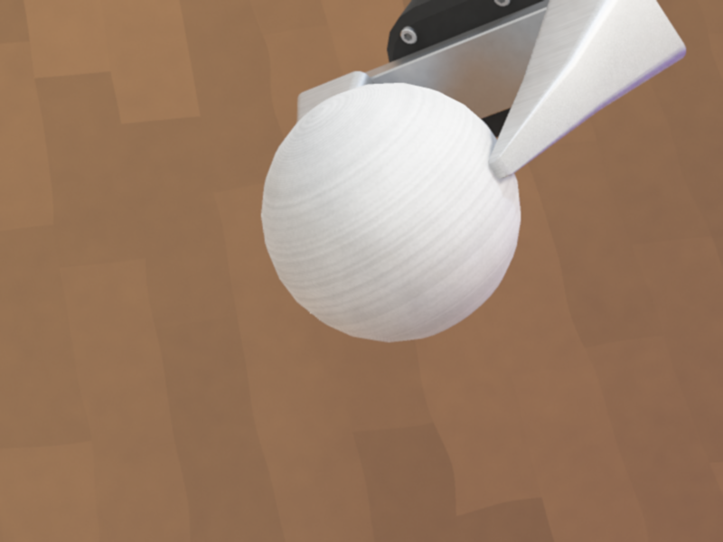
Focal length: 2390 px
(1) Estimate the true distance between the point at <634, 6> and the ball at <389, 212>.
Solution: approximately 8.9 cm
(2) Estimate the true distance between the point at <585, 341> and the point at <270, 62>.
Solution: approximately 35.4 cm
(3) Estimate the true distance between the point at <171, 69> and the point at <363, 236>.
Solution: approximately 128.1 cm
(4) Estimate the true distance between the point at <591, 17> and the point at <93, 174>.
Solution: approximately 118.9 cm
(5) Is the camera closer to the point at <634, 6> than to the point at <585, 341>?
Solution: yes
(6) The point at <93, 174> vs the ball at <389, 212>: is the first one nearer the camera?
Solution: no
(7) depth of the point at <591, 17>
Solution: approximately 61.0 cm
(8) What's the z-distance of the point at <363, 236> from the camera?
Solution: approximately 58.4 cm
